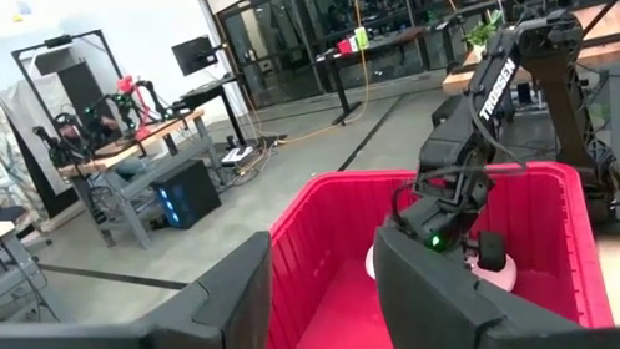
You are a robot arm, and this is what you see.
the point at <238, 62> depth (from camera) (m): 6.3
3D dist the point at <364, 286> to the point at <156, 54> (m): 5.7
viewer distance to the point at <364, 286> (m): 0.8
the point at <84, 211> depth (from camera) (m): 5.5
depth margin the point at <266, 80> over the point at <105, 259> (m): 2.5
